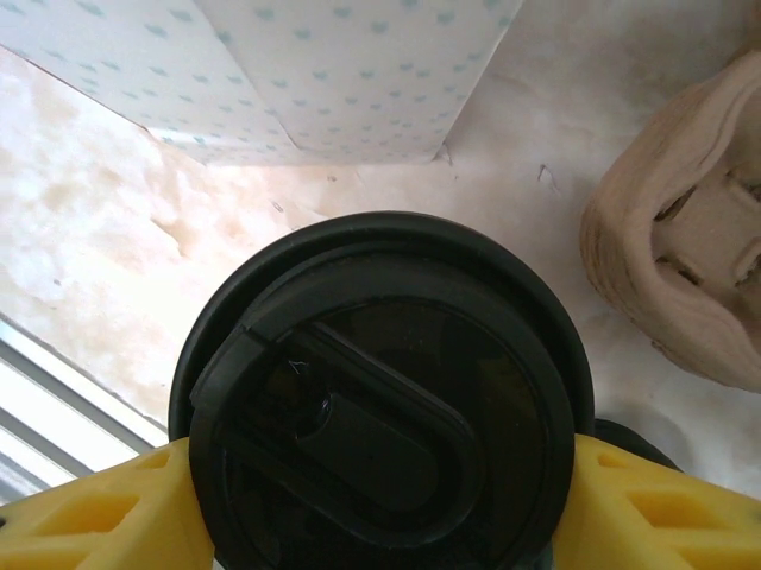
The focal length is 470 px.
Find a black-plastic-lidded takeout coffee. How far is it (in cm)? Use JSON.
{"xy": [382, 388], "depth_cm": 8.4}
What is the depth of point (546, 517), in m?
0.086
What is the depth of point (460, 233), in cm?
9.3
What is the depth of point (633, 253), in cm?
14.9
